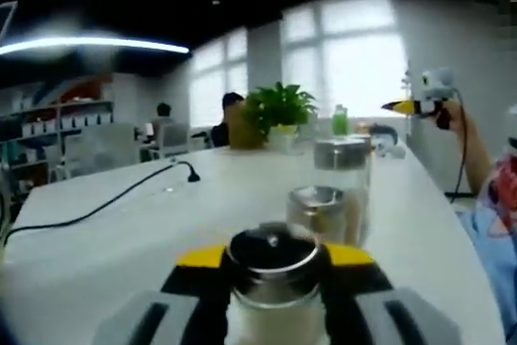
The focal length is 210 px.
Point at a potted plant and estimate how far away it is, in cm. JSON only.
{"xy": [276, 108], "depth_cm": 101.4}
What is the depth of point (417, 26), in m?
1.731
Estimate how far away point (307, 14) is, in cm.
246.8
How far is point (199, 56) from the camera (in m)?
3.782
